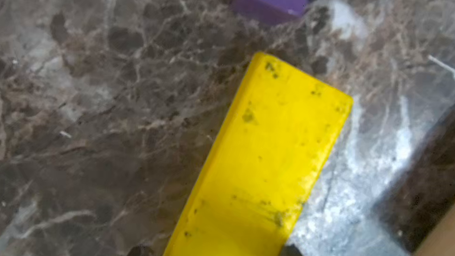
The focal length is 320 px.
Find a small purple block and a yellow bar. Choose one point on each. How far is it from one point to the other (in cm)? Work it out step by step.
Small purple block: at (263, 3), depth ≈ 7.1 cm
Yellow bar: at (285, 117), depth ≈ 8.5 cm
Gap across the image ≈ 2.6 cm
Depth gap = 8.5 - 7.1 = 1.4 cm
Distance = sqrt(gap across the image^2 + depth gap^2) = sqrt(2.6^2 + 1.4^2) = 3.0 cm
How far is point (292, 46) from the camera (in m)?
0.102
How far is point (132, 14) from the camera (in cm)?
9.9
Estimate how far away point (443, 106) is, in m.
0.105
